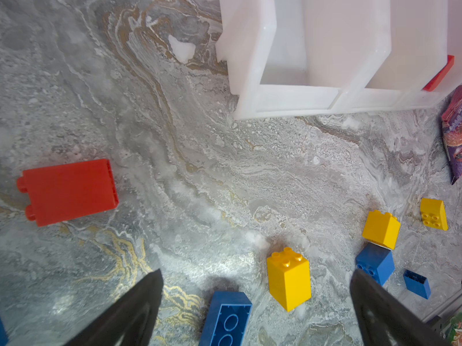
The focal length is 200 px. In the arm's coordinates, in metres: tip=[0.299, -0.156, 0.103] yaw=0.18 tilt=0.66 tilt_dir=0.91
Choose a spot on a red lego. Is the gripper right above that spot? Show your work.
Red lego: pixel (68, 191)
Where the gripper would land: (202, 226)
Offset right in the picture ≈ -0.085 m
Offset up in the picture ≈ 0.039 m
Picture right, in the arm's axes = (cos(yaw), sin(yaw)) = (cos(0.18), sin(0.18)) = (0.984, 0.179)
Picture up, in the arm's axes = (-sin(yaw), cos(yaw)) = (-0.179, 0.984)
Move = offset right × picture right + offset up × picture up = -0.085 × (0.984, 0.179) + 0.039 × (-0.179, 0.984) = (-0.091, 0.023) m
New position = tip + move = (0.299, -0.156) + (-0.091, 0.023) = (0.208, -0.133) m
Length of the move = √((-0.091)² + 0.023²) = 0.094 m
Lined up (within 0.02 m)? 0.094 ≥ 0.02, so no
